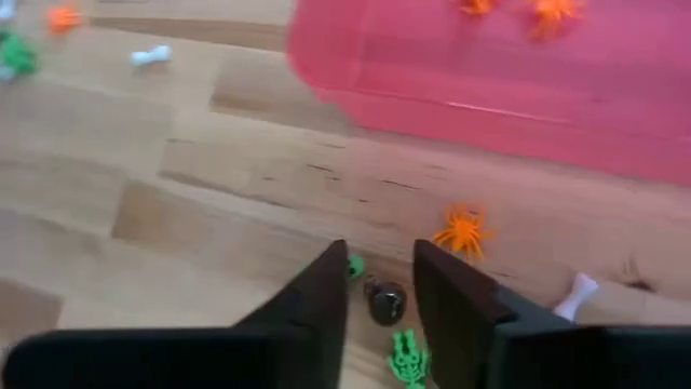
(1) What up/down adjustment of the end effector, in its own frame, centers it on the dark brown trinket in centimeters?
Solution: down by 5.4 centimeters
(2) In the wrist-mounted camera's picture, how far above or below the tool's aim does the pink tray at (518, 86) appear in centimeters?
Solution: up by 4.5 centimeters
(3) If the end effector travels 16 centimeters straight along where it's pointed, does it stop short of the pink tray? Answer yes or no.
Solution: no
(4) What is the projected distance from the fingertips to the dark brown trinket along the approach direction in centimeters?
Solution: 4.5 centimeters
